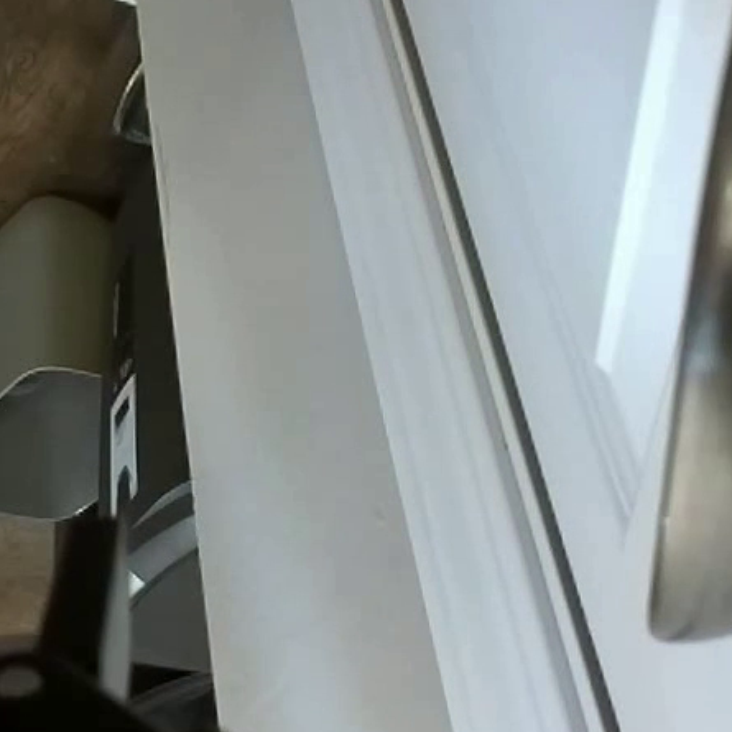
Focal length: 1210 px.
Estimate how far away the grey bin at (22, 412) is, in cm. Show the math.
True size ~ 35.1 cm
Opposite edges: (10, 513), (32, 201)
Size in pixels = sqrt((32 - 10)**2 + (513 - 201)**2) = 313 px
Depth = focal length * true size / size in pixels = 1210 * 35.1 / 313 = 135.7 cm
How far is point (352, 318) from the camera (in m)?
0.644
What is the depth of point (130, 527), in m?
0.909
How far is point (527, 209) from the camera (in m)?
0.542
